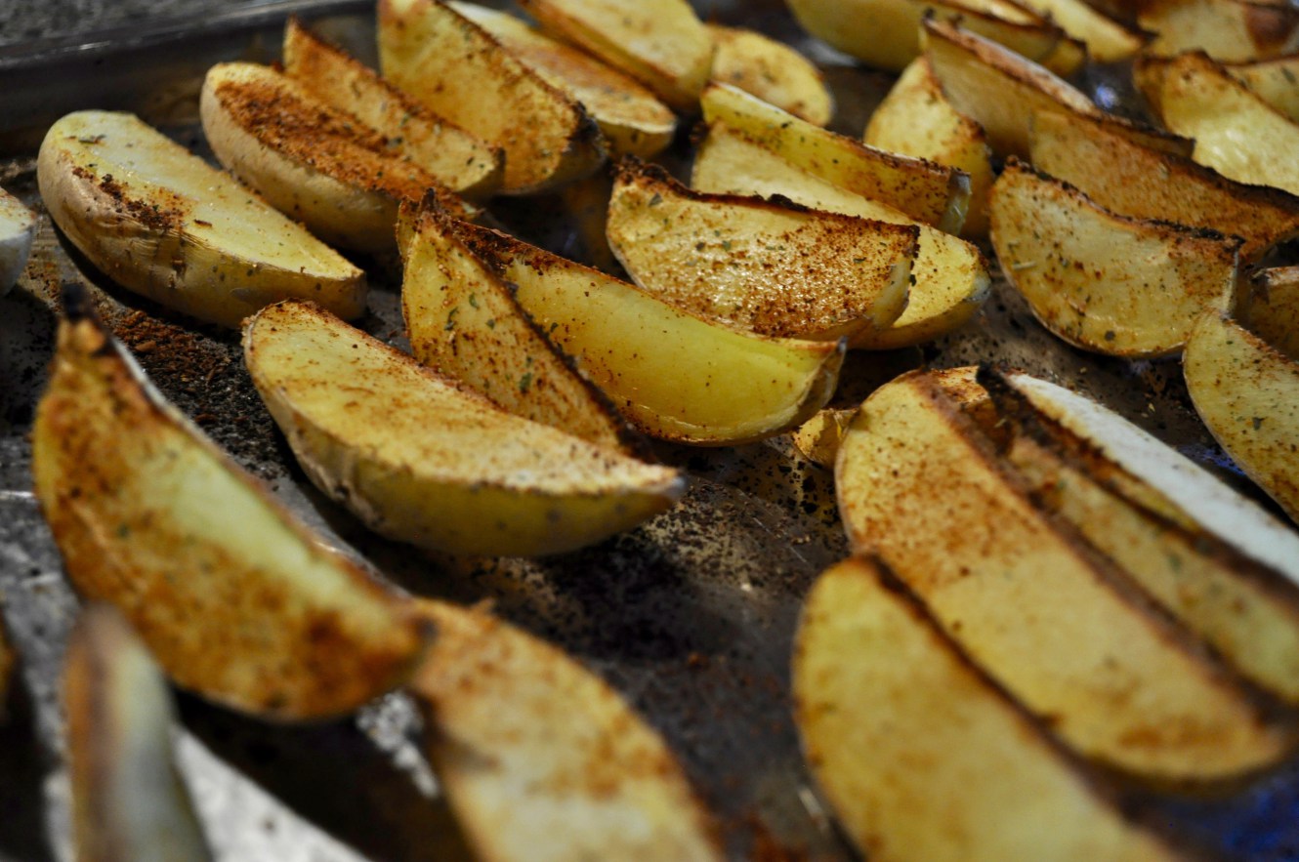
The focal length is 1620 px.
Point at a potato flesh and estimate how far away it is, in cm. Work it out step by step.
Pixel: (204, 550)
Edge pixels: (44, 397), (364, 701)
Size in the image = √((364 - 44)² + (701 - 397)²) = 441 px
Real size ≈ 6.9 cm
Distance from the camera = focal length × real size / size in the image = 1620 × 6.9 / 441 = 25.3 cm
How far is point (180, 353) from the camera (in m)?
0.332
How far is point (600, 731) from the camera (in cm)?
25.1
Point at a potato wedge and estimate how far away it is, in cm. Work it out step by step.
Pixel: (436, 447)
Edge pixels: (248, 365), (626, 528)
Size in the image = √((626 - 248)² + (528 - 365)²) = 412 px
Real size ≈ 7.1 cm
Distance from the camera = focal length × real size / size in the image = 1620 × 7.1 / 412 = 27.9 cm
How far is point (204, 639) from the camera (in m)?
0.249
